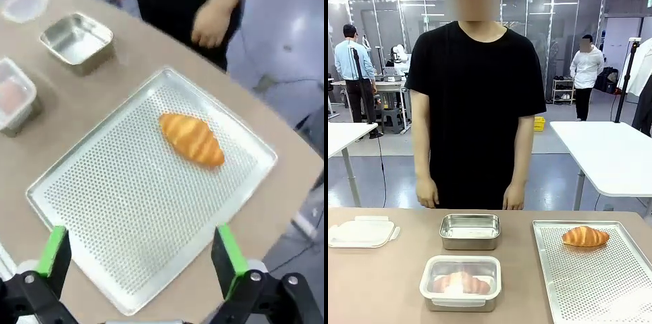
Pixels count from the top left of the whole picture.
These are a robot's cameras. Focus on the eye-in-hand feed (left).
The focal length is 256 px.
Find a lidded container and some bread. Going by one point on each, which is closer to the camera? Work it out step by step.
Lidded container: at (6, 97), depth ≈ 56.7 cm
Bread: at (190, 140), depth ≈ 43.9 cm
Depths: 43.9 < 56.7
Answer: bread
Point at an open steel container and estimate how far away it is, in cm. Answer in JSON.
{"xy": [77, 42], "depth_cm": 60.9}
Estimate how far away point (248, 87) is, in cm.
151.3
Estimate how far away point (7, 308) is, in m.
0.081
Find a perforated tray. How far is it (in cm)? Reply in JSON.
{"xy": [126, 219], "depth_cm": 45.1}
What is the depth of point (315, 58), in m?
1.550
